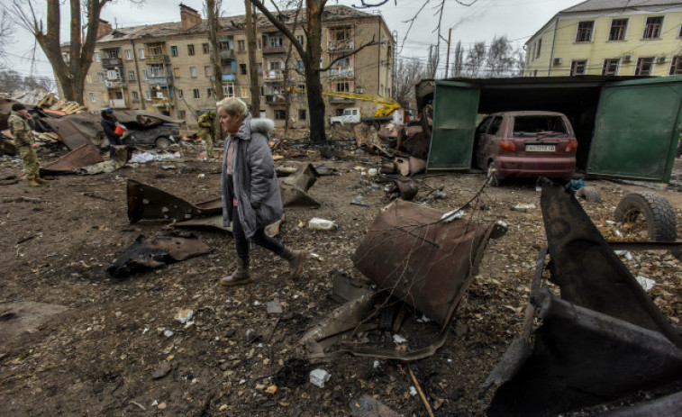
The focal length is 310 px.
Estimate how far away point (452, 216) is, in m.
2.127
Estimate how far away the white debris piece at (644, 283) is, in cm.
265.4
